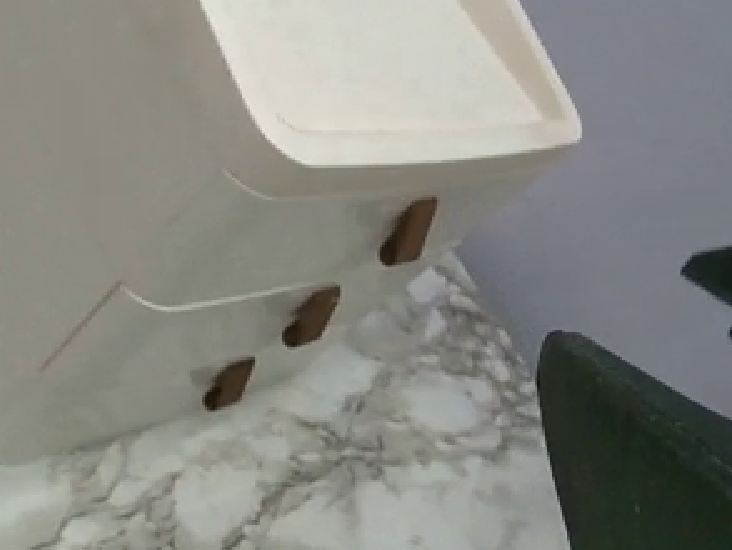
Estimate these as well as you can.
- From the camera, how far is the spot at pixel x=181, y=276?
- Close to 39.2 cm.
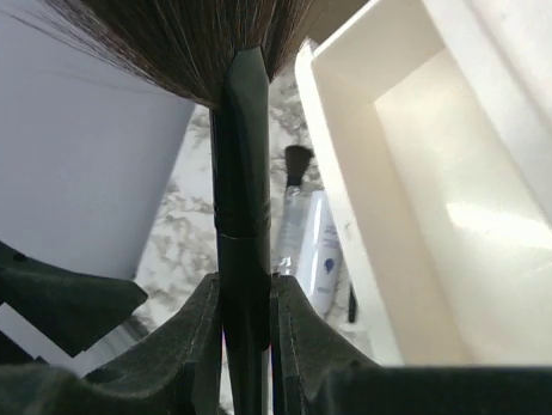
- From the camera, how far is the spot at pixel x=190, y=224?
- Close to 74.7 cm.
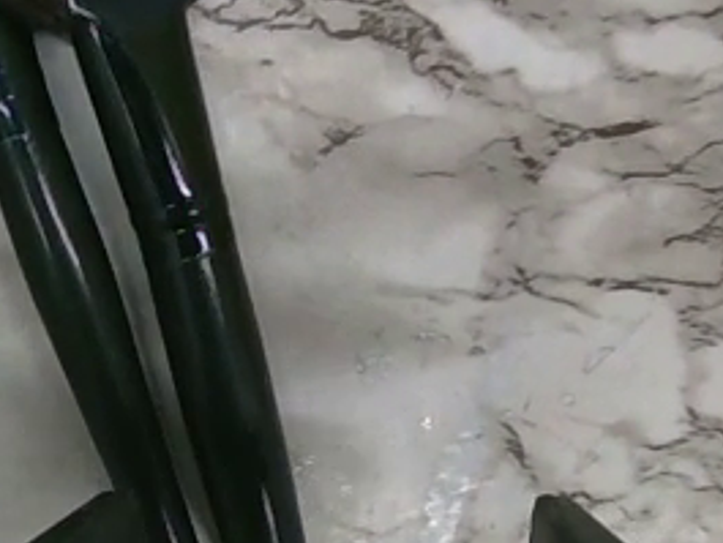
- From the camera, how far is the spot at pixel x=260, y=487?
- Close to 16.7 cm.
